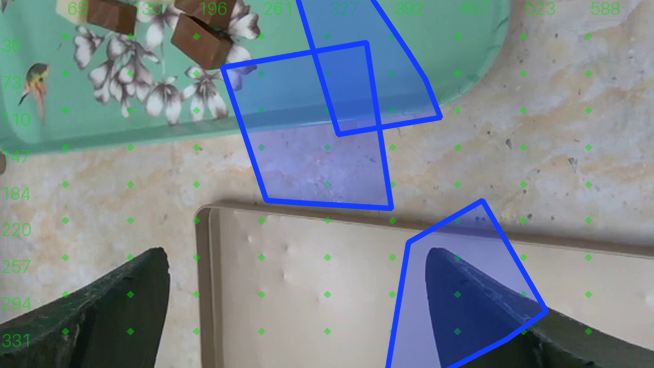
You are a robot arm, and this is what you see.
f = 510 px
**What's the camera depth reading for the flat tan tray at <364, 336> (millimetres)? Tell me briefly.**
The flat tan tray at <364, 336> sits 302 mm from the camera.

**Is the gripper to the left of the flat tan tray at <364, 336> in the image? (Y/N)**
Y

